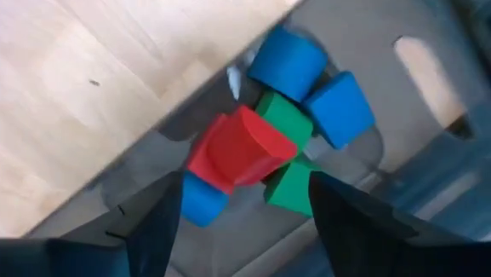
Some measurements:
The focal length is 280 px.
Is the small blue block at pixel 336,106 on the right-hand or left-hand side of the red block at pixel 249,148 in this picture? Right.
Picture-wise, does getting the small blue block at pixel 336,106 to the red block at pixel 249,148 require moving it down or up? Down.
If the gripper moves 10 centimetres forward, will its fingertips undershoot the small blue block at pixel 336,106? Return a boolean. False
